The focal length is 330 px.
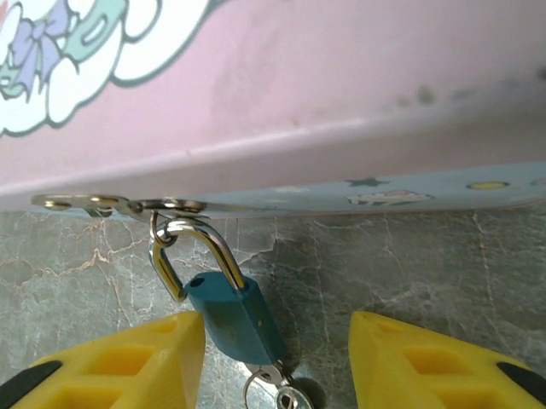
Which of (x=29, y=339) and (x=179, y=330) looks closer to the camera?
(x=179, y=330)

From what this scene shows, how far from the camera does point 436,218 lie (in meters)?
0.088

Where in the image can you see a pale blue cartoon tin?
(281, 77)

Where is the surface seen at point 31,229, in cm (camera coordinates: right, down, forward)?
(-15.3, 1.8, 20.7)

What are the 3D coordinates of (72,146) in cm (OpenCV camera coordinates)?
(-3.0, -0.8, 4.8)

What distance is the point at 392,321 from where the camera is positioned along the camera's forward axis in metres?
0.082

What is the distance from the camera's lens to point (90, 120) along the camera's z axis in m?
0.047

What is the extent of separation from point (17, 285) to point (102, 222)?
94mm

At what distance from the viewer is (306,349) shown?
10.2cm

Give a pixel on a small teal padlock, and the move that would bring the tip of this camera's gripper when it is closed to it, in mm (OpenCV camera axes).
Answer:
(235, 315), offset (-12, -4, -2)

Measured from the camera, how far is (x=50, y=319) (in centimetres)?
18.2

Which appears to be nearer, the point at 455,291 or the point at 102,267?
the point at 455,291

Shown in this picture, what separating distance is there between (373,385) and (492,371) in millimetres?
24

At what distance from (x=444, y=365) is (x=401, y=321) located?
0.014m

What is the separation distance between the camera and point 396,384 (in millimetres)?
60

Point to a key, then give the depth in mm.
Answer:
(288, 395), 103 mm

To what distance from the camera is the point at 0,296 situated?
0.712 feet

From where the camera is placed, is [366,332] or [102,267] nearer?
[366,332]

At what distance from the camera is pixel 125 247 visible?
6.11 inches
